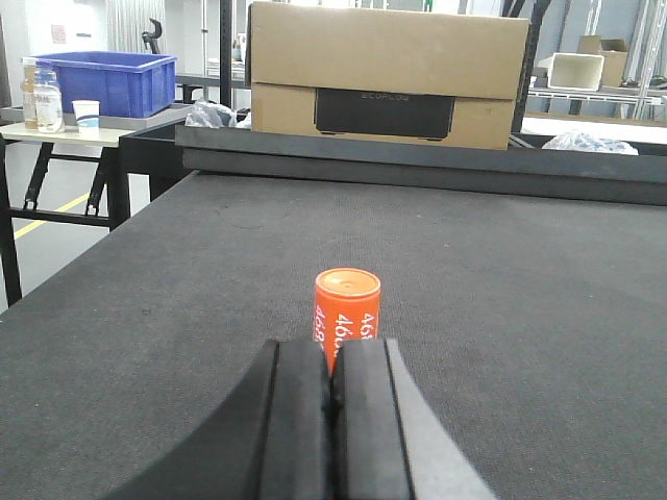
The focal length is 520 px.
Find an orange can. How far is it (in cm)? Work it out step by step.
Location: (348, 314)
Edges: (314, 318), (378, 320)
Size in the image = sqrt((378 - 314)^2 + (320 - 318)^2) = 64 px
Physical size ≈ 4.4 cm
Distance = focal length * physical size / size in the image = 520 * 4.4 / 64 = 35.8 cm
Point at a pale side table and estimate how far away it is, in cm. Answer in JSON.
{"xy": [67, 134], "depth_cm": 134.7}
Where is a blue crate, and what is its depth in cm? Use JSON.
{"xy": [104, 80], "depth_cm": 142.9}
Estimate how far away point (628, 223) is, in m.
0.796
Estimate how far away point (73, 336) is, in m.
0.418
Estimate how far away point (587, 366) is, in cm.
41.5
